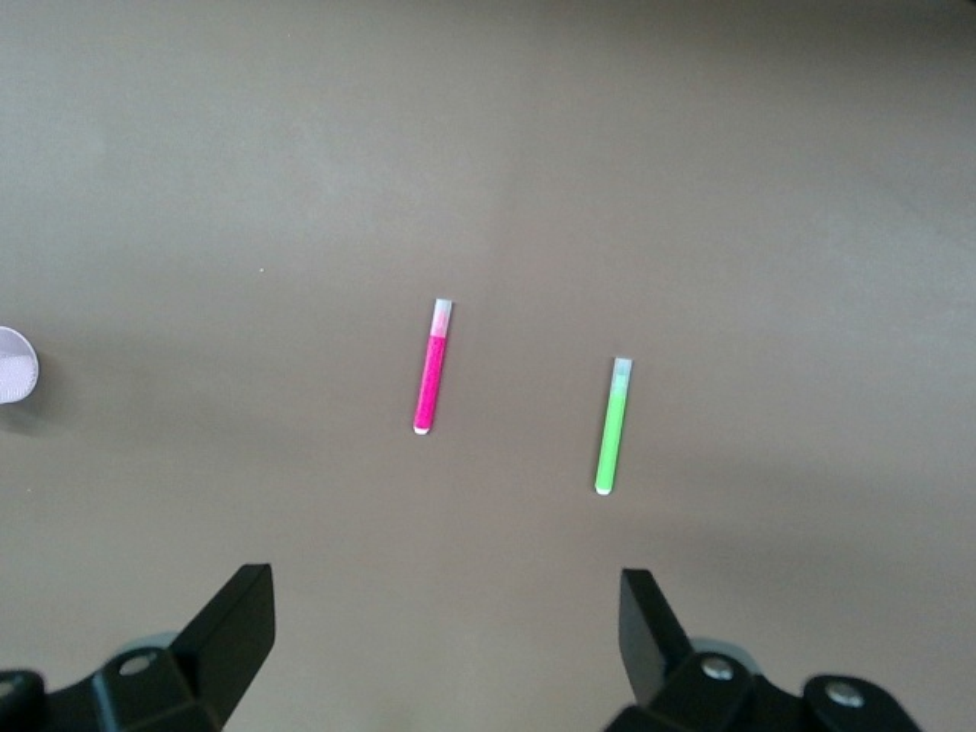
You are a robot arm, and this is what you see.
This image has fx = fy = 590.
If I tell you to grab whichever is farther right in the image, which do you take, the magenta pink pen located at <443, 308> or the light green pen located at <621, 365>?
The light green pen
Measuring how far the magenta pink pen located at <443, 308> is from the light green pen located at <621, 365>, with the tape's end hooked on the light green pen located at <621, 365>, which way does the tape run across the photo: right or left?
Left
